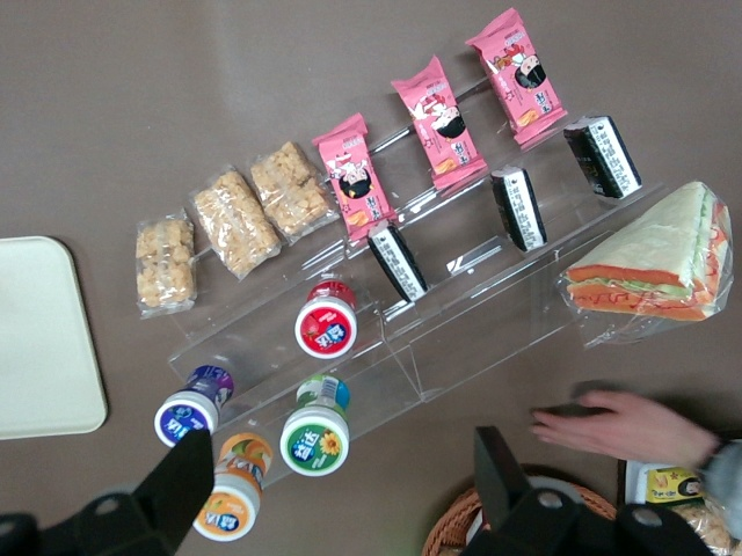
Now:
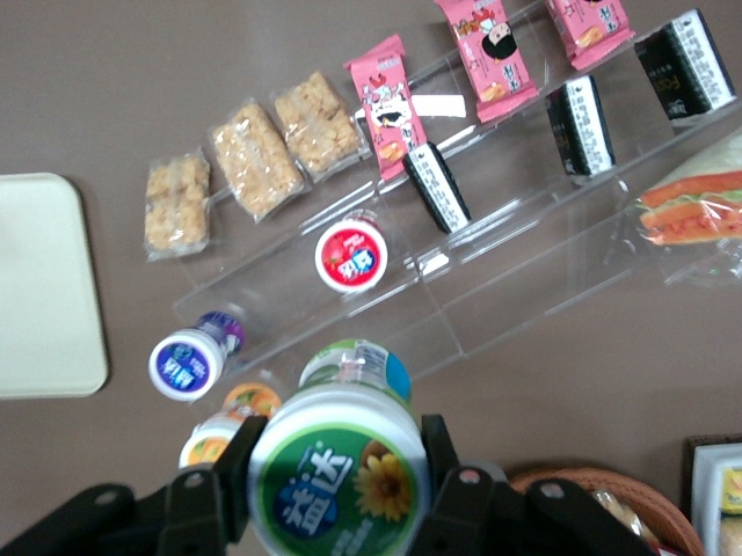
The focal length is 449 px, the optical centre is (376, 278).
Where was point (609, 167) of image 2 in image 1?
[541, 244]
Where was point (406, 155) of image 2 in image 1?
[370, 235]
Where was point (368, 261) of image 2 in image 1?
[340, 333]
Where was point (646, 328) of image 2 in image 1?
[586, 354]
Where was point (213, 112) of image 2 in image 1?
[194, 177]
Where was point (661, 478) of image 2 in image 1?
[601, 479]
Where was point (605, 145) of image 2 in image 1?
[538, 226]
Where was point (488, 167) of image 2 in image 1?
[446, 221]
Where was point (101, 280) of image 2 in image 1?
[96, 330]
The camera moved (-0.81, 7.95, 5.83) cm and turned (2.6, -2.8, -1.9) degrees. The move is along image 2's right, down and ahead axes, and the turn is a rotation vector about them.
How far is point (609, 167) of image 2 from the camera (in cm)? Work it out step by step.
Same point in image 1: (541, 244)
Lens distortion: small
With the camera's turn undone = (541, 244) rotated by (-2.6, 2.8, 1.9) degrees = (567, 270)
Disparity in y = 270 - 167 = 103 px
Pixels from centre = 270 - 278 = -8 px
Depth = (focal length * move down - pixels from centre * move ahead) / disparity = (449 * 7.95 - (-8) * 5.83) / 103 = (3569.55 - (-46.64)) / 103 = 3616.19 / 103 = 35.1 cm
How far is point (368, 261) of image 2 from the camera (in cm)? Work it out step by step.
Same point in image 1: (340, 333)
Lens distortion: small
With the camera's turn undone = (340, 333) rotated by (-2.6, 2.8, 1.9) degrees = (360, 353)
Disparity in y = 353 - 261 = 92 px
Pixels from centre = 353 - 278 = 75 px
Depth = (focal length * move down - pixels from centre * move ahead) / disparity = (449 * 7.95 - 75 * 5.83) / 92 = (3569.55 - 437.25) / 92 = 3132.3 / 92 = 34.0 cm
